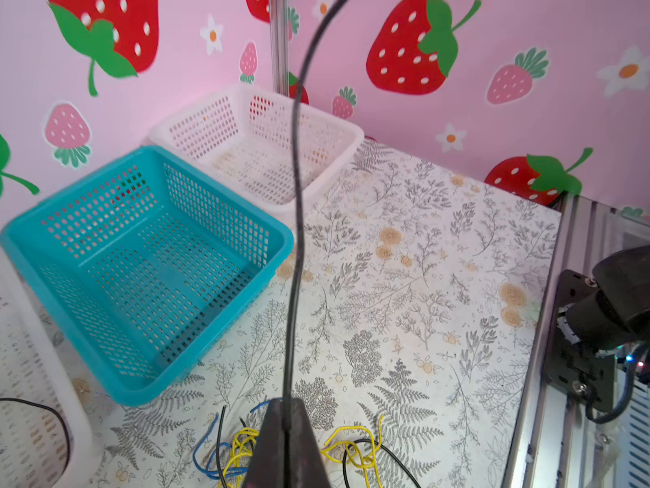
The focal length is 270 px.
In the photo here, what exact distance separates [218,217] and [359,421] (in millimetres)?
346

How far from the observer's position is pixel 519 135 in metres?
0.611

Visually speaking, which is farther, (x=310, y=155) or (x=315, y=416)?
(x=310, y=155)

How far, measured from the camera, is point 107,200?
42.3cm

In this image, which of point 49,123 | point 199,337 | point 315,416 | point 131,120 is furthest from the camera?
point 131,120

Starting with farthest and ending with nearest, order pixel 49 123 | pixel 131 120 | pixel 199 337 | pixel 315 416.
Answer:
pixel 131 120
pixel 49 123
pixel 315 416
pixel 199 337

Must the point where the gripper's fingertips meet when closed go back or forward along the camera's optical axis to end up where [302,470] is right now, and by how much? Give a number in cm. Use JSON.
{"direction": "back", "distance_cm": 3.0}

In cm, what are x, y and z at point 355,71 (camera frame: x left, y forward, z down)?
(-6.7, 69.4, -38.8)

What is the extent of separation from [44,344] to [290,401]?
0.329 m

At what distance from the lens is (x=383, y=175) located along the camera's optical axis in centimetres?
62.5

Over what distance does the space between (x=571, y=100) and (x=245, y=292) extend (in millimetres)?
629

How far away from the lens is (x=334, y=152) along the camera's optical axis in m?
0.572

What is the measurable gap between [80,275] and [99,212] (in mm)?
103

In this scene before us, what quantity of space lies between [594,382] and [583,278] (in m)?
0.164

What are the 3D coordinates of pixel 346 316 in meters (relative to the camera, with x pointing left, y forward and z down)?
(-0.030, 0.418, 0.104)

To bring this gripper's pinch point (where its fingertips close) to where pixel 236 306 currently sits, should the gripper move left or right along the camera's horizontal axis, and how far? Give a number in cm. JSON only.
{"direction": "left", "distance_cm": 8.7}

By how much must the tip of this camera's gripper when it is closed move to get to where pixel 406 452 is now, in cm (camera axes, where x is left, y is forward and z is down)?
(-10.7, 23.5, 17.4)

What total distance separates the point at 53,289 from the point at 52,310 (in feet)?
0.124

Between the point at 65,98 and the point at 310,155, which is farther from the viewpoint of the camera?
the point at 310,155

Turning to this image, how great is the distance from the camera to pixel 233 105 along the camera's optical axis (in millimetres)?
627

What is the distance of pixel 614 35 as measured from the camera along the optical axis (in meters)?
0.481

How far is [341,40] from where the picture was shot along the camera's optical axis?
2.189 feet

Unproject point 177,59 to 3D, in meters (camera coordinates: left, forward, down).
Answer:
(0.298, 0.527, -0.345)

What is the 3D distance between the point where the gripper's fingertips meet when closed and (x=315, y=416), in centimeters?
28.4

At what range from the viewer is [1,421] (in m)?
0.274

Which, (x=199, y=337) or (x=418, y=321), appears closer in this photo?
(x=199, y=337)

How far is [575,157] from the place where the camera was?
1.943 feet
